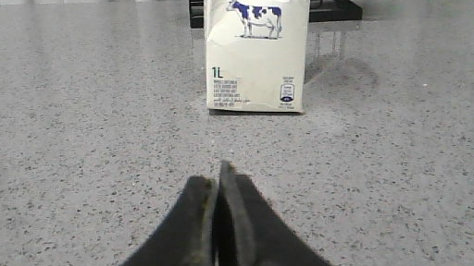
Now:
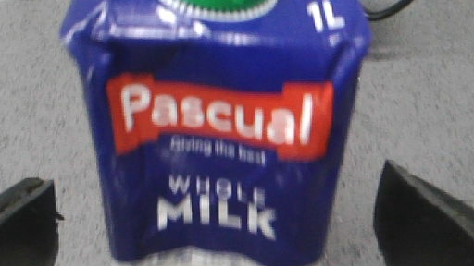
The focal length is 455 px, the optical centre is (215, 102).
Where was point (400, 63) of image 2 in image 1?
[388, 21]
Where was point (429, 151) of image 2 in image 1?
[402, 49]
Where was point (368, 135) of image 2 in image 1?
[360, 44]
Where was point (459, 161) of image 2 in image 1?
[423, 52]
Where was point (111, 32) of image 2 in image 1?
out of view
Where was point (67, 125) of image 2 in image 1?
[151, 42]
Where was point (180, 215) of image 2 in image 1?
out of view
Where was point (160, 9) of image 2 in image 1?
out of view
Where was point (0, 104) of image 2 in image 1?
[105, 35]
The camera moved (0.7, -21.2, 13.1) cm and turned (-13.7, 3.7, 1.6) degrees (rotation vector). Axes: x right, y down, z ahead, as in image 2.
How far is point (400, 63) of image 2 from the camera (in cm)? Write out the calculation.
Same point in image 1: (388, 21)
Lens distortion: small
Corrected for the turn = (388, 21) rotated by (13.7, -3.7, -1.6) degrees = (363, -100)
Disparity in y = -100 - 63 = -163 px
Pixels from centre = -100 - 102 = -202 px
Depth = (focal length × move down - pixels from centre × move ahead) / disparity = (455 × (-21.2) - (-202) × 13.1) / (-163) = (-9646 - (-2646.2)) / (-163) = -6999.8 / (-163) = 42.9 cm
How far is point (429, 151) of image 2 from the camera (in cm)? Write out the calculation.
Same point in image 1: (402, 49)
Lens distortion: small
Corrected for the turn = (402, 49) rotated by (13.7, -3.7, -1.6) degrees = (375, -69)
Disparity in y = -69 - 151 = -220 px
Pixels from centre = -69 - 102 = -171 px
Depth = (focal length × move down - pixels from centre × move ahead) / disparity = (455 × (-21.2) - (-171) × 13.1) / (-220) = (-9646 - (-2240.1)) / (-220) = -7405.9 / (-220) = 33.7 cm
